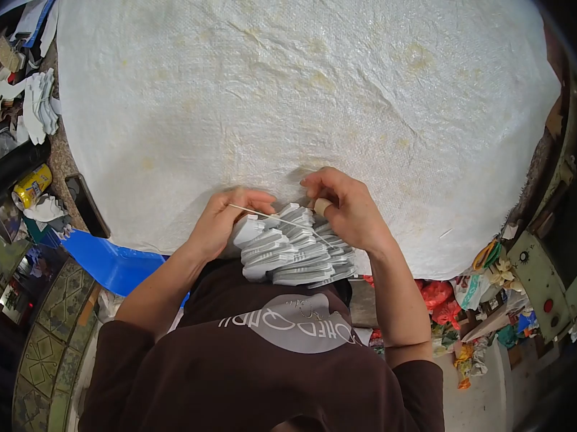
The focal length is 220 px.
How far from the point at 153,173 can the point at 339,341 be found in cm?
33.7

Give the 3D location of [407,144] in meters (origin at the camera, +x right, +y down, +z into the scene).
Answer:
(0.164, -0.097, 0.260)

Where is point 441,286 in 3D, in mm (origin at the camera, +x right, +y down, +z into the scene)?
(869, 387, 984)

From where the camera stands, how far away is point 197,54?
191 mm

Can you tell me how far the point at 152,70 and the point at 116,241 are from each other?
15.01 inches

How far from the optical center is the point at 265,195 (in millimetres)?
283

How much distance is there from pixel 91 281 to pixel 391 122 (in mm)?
2925

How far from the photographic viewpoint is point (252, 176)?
0.30 metres

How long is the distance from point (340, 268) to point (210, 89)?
27.5cm

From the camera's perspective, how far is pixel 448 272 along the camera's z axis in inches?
17.13

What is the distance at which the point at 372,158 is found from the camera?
0.28m

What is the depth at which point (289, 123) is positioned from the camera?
9.95 inches

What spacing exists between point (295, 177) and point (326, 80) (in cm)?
13.7

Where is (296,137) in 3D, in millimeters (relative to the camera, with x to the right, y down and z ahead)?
(11, -98, 264)

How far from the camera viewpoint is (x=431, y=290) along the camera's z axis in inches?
39.45

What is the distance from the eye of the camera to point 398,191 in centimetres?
30.8

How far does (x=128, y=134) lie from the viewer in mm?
250

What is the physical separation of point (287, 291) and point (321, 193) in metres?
0.14
